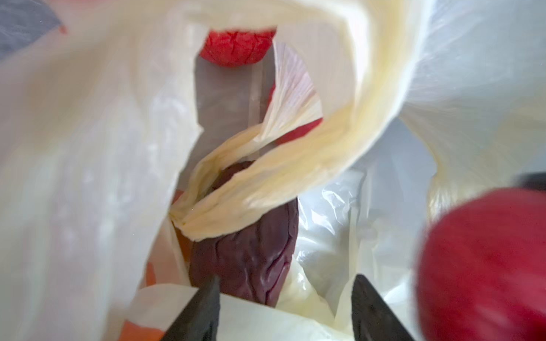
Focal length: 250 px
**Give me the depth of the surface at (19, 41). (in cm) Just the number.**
14.6

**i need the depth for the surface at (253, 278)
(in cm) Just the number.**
13.5

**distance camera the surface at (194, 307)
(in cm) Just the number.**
8.2

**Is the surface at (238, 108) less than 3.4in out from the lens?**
no

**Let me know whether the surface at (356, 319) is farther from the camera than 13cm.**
no

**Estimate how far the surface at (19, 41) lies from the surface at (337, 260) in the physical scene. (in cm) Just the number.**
24.3

